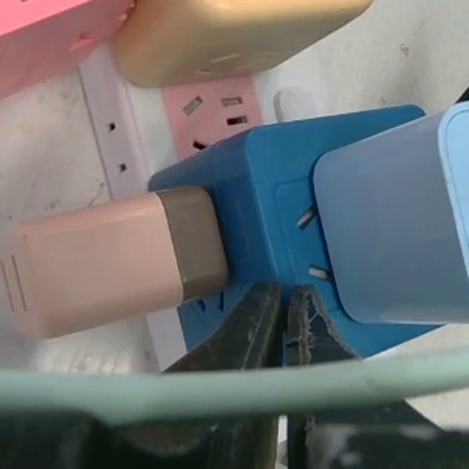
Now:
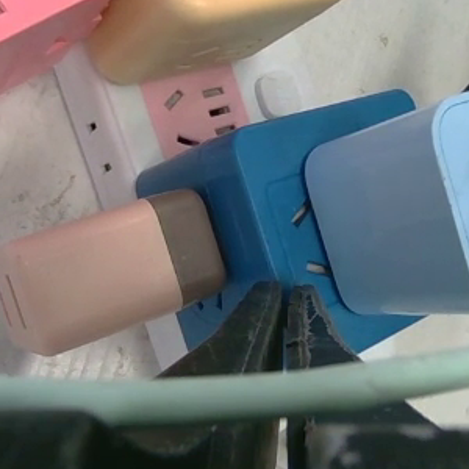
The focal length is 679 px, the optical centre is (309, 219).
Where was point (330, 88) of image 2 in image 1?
[352, 98]
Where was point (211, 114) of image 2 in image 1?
[229, 123]
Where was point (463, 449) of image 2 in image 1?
on the gripper
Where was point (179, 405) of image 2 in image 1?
on the gripper
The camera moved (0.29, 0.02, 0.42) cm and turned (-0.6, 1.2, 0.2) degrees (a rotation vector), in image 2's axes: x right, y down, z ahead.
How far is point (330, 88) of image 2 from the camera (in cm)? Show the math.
Same point in image 1: (352, 98)
Lens distortion: small
Corrected for the turn = (352, 98) rotated by (0.6, -1.2, -0.2) degrees = (337, 91)
Parallax in x = 337 − 330 = 7 px, too small to triangulate
Depth by eye ≈ 28.3 cm
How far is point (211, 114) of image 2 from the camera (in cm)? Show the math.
Same point in image 1: (229, 123)
Lens distortion: small
Corrected for the turn = (229, 123) rotated by (0.6, -1.2, -0.2) degrees = (214, 116)
Parallax in x = 214 − 211 = 3 px, too small to triangulate
Depth by eye ≈ 21.1 cm
